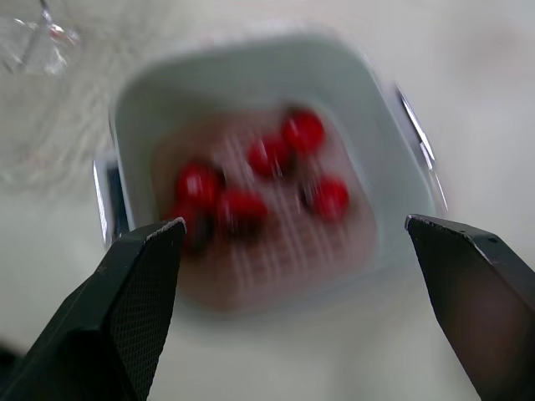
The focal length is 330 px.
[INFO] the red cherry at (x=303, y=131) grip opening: 28 mm
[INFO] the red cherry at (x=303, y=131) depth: 203 mm
